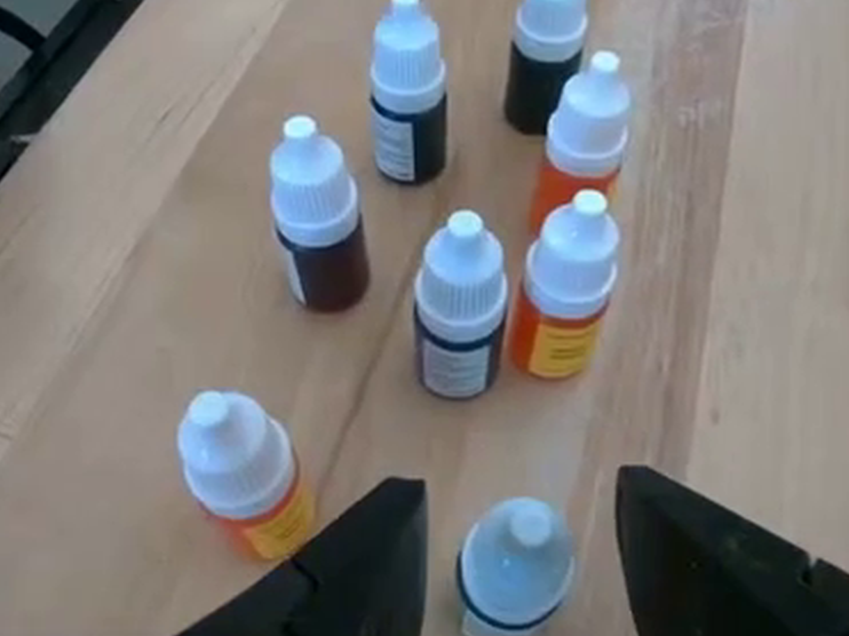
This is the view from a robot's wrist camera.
Which way would a fan aimed from the tiny white-capped bottle at (243, 467) at the white cap at (410, 69) push the air, left or right as seen by the camera?
a: right
b: left
=> a
Because of the tiny white-capped bottle at (243, 467), which side of the frame is the safe lane, left or right?
a: right
b: left
=> a
